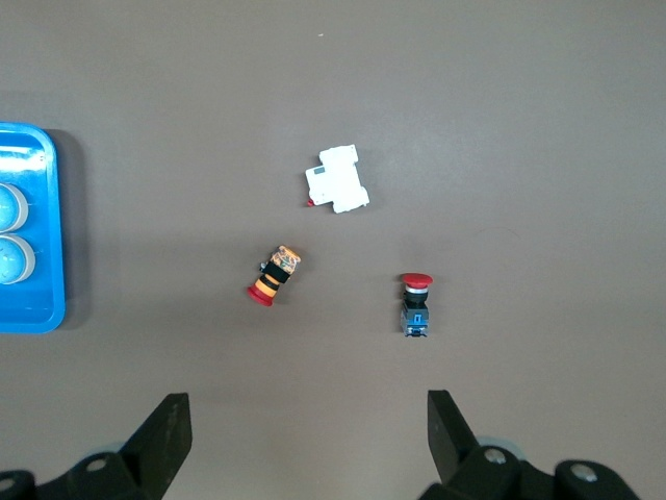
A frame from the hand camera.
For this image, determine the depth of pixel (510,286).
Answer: Depth: 548 millimeters.
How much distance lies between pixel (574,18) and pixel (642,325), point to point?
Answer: Around 420 millimeters.
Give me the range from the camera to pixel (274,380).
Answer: About 563 millimeters.
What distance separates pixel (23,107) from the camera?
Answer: It's roughly 505 millimeters from the lens.
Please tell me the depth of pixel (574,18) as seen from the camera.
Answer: Looks like 498 millimeters.
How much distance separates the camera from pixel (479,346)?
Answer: Maybe 560 millimeters.
